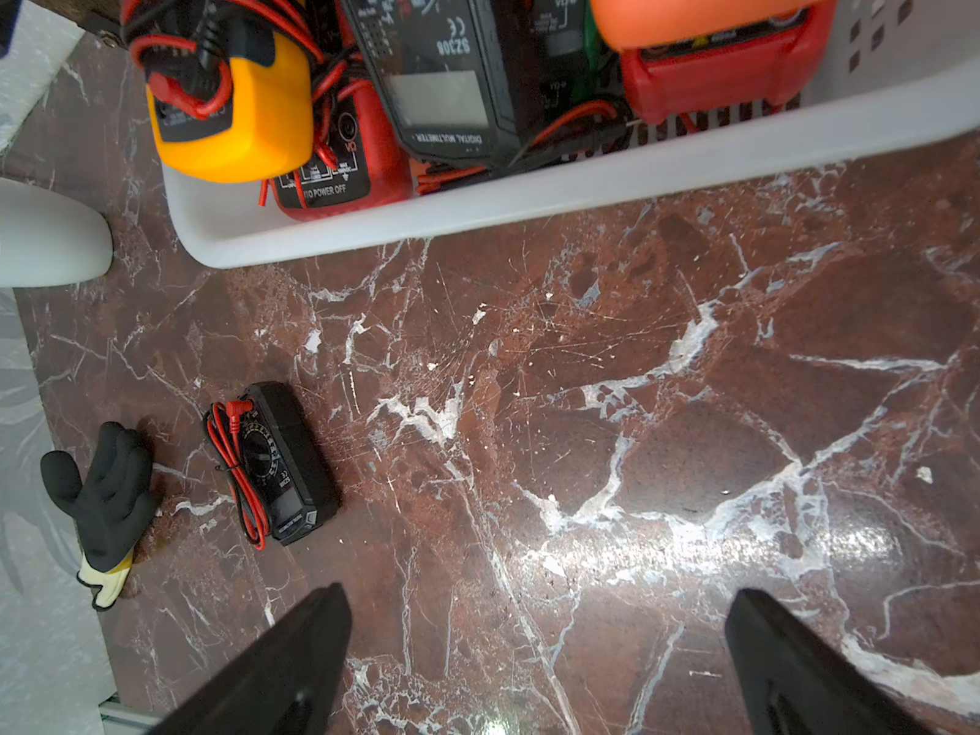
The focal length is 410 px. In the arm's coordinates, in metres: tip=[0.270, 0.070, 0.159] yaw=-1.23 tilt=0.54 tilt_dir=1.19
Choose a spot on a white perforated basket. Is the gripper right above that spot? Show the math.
White perforated basket: at (942, 54)
Going straight down, the gripper lands at: (649, 435)
Error right in the image ~ 0.081 m
Error up in the image ~ 0.121 m
Image right, in the arm's axes = (cos(yaw), sin(yaw)) = (cos(-1.23), sin(-1.23)) = (0.334, -0.942)
Image up, in the arm's axes = (-sin(yaw), cos(yaw)) = (0.942, 0.334)
Move = error right * image right + error up * image up = 0.081 * (0.334, -0.942) + 0.121 * (0.942, 0.334) = (0.141, -0.036) m
New position = tip + move = (0.270, 0.070) + (0.141, -0.036) = (0.411, 0.034) m
Distance to move = sqrt(0.141**2 + (-0.036)**2) = 0.146 m
Lined up (within 0.02 m)? 0.146 >= 0.02, so no
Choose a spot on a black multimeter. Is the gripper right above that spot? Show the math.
Black multimeter: at (448, 54)
Going straight down, the gripper lands at: (649, 435)
Error right in the image ~ -0.053 m
Error up in the image ~ 0.143 m
Image right, in the arm's axes = (cos(yaw), sin(yaw)) = (cos(-1.23), sin(-1.23)) = (0.334, -0.942)
Image up, in the arm's axes = (-sin(yaw), cos(yaw)) = (0.942, 0.334)
Move = error right * image right + error up * image up = -0.053 * (0.334, -0.942) + 0.143 * (0.942, 0.334) = (0.117, 0.098) m
New position = tip + move = (0.270, 0.070) + (0.117, 0.098) = (0.387, 0.168) m
Distance to move = sqrt(0.117**2 + 0.098**2) = 0.153 m
Lined up (within 0.02 m)? 0.153 >= 0.02, so no
